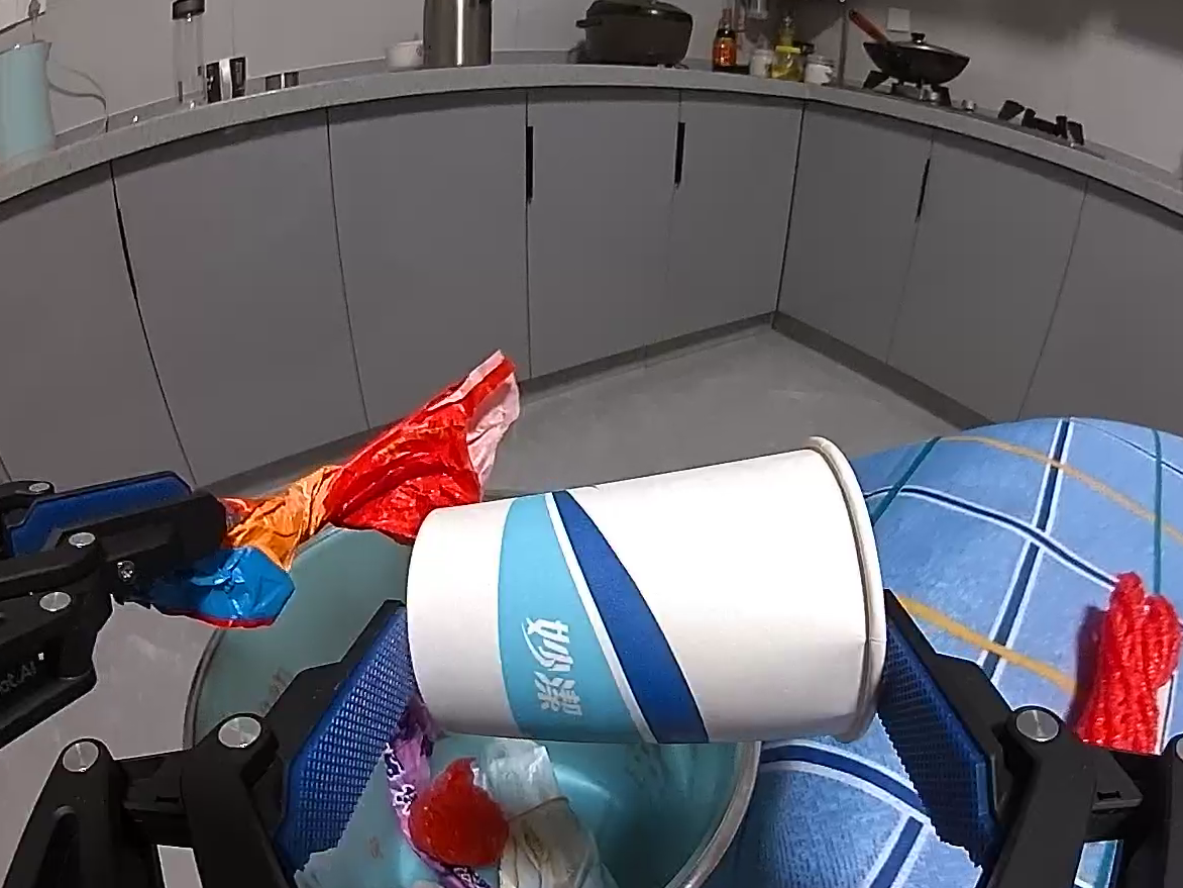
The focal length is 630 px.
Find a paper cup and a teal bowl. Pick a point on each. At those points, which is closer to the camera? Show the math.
Paper cup: pixel (709, 601), depth ≈ 10.3 cm
Teal bowl: pixel (664, 810), depth ≈ 30.8 cm
Depths: 10.3 < 30.8
Closer to the camera: paper cup
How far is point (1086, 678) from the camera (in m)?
0.18
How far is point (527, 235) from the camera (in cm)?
123.7
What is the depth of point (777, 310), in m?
1.86
